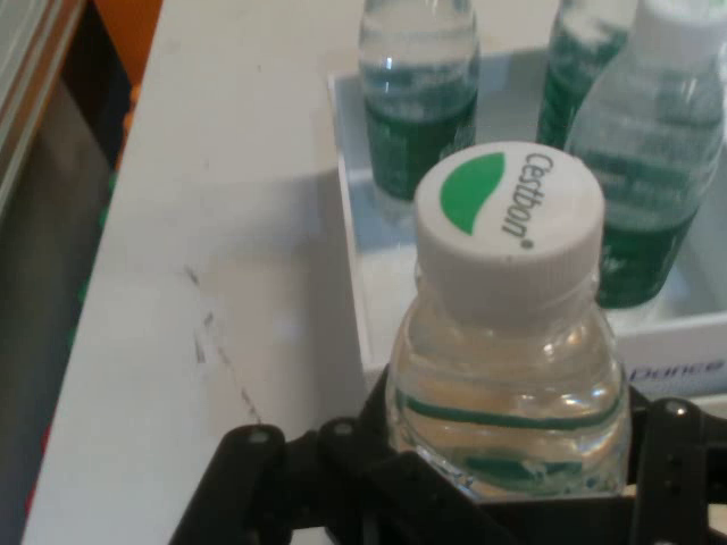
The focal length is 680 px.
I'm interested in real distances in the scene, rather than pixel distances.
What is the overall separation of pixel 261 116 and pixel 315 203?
0.095 m

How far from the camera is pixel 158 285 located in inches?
16.02

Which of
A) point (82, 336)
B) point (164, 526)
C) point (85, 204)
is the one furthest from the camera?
point (85, 204)

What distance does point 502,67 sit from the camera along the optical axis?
15.67 inches

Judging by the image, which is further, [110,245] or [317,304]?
[110,245]

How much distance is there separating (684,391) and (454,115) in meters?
0.171

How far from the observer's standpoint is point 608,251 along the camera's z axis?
11.81 inches

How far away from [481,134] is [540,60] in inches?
2.37

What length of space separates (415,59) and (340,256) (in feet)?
0.437

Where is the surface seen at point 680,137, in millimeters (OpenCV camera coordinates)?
(117, -50, 257)

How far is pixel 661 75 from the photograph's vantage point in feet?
0.809

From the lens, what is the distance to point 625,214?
0.927 feet

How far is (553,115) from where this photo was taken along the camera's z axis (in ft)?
1.210

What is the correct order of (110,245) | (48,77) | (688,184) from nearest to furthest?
(688,184)
(110,245)
(48,77)

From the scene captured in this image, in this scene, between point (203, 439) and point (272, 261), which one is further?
point (272, 261)

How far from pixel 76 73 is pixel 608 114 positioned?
2.619 feet

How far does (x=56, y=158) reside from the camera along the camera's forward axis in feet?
2.754

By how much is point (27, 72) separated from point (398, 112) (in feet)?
1.351

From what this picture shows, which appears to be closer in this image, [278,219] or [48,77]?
[278,219]

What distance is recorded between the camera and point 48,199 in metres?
0.821

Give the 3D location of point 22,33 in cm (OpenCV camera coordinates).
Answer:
(-29.9, -20.8, 60.5)

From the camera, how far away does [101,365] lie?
377 mm

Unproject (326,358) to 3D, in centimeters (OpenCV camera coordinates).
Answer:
(-2.0, 4.7, 37.0)
